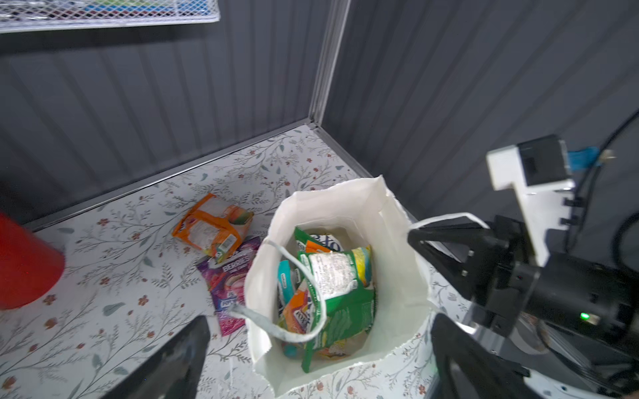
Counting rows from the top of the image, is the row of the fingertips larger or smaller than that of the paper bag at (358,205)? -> Larger
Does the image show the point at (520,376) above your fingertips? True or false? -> False
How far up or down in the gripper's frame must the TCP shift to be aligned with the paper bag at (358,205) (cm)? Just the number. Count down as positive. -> 7.7
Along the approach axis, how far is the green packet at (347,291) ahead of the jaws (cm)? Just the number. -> 16.3
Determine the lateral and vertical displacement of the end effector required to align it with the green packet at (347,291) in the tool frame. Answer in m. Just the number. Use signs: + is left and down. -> (-0.041, 0.159)
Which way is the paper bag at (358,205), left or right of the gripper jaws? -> right
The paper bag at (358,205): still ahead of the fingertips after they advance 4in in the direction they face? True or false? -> True
